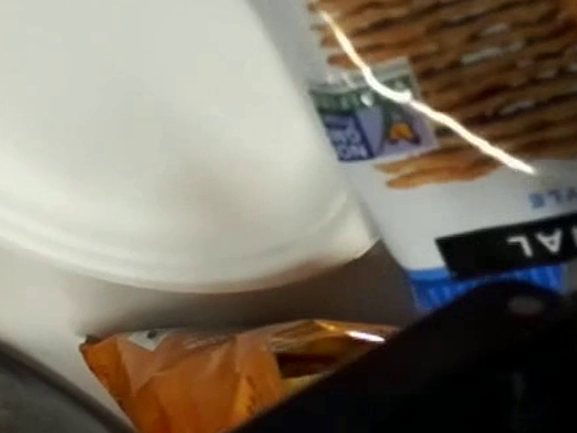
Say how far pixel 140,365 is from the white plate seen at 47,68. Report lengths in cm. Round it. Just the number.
10
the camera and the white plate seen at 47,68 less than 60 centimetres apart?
Yes.
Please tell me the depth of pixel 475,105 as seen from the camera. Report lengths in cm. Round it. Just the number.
15
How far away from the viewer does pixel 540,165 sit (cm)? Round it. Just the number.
15
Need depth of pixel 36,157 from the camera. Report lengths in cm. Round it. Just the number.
29
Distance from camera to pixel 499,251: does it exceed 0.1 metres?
Yes.
